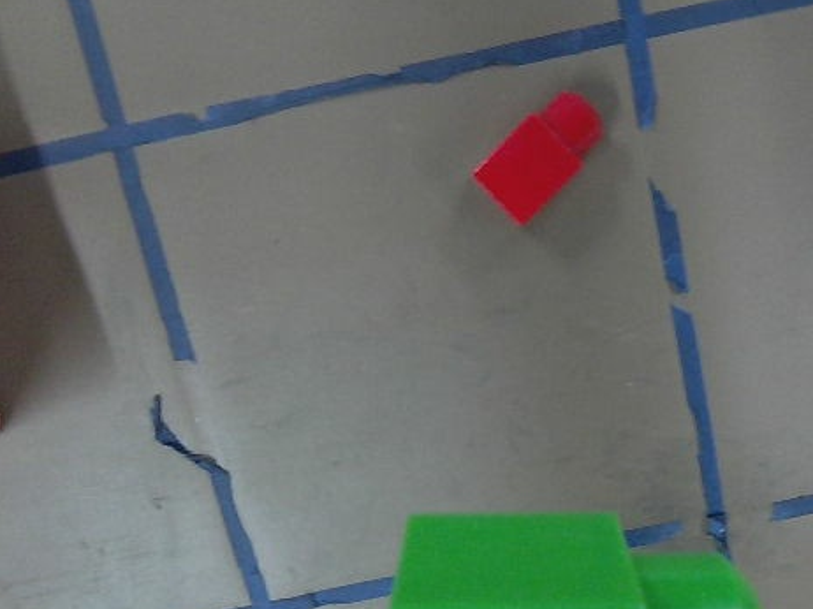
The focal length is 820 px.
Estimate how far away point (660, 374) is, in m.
0.399
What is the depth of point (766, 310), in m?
0.393
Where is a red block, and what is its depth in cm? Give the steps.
Location: (537, 159)
Endpoints: (496, 200), (590, 106)
Span in the image = √((590 − 496)² + (200 − 106)²) = 133 px
True span ≈ 5.6 cm
Distance from the camera = focal length × true span ÷ span in the image = 820 × 5.6 ÷ 133 = 34.5 cm
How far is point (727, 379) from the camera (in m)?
0.401
